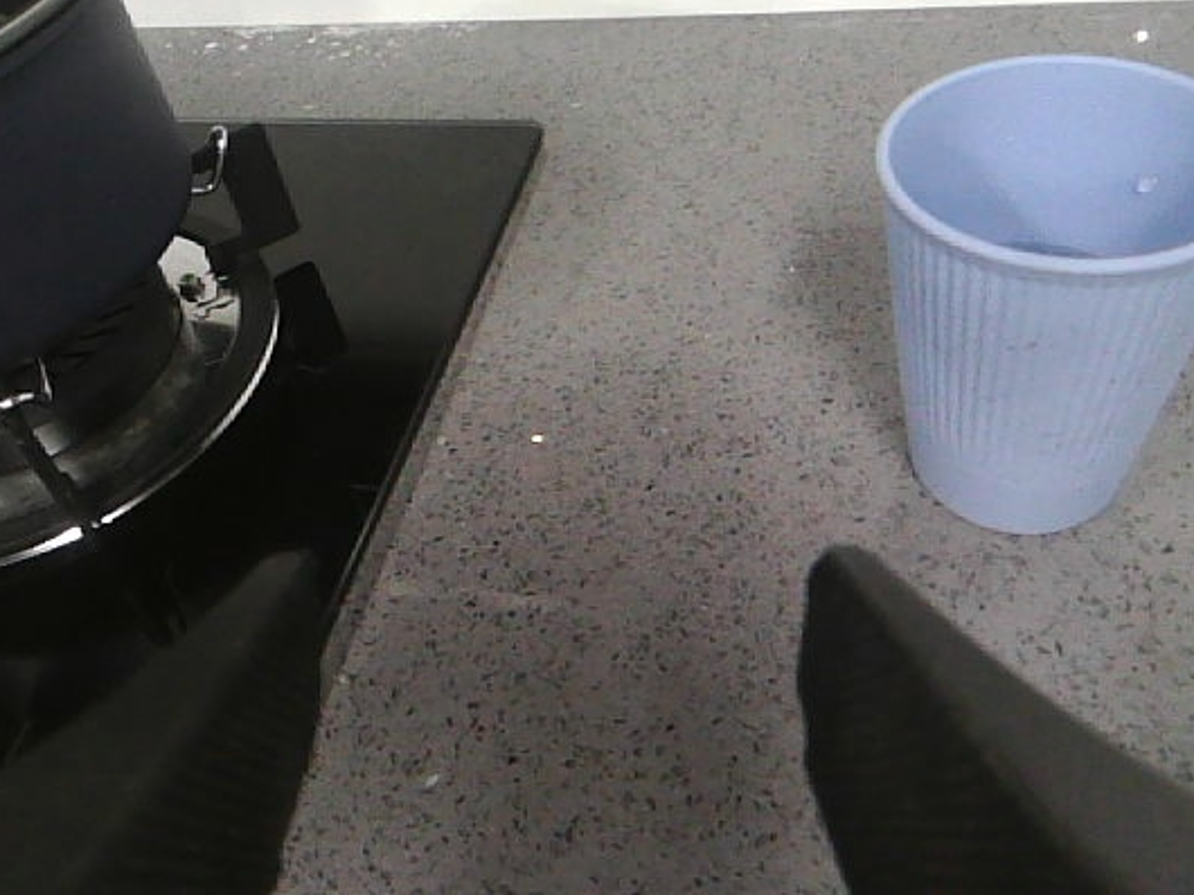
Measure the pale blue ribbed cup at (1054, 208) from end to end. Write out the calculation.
Real size ≈ 11.7 cm
Edges: (915, 470), (1132, 62)
Apparent size = √((1132 - 915)² + (470 - 62)²) = 462 px
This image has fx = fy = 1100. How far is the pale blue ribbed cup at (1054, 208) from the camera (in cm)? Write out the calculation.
Depth = focal length × real size / apparent size = 1100 × 11.7 / 462 = 27.9 cm
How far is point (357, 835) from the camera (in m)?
0.269
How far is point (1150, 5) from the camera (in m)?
0.471
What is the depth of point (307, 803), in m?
0.276
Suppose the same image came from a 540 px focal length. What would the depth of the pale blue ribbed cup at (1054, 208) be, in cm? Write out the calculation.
Depth = focal length × real size / apparent size = 540 × 11.7 / 462 = 13.7 cm
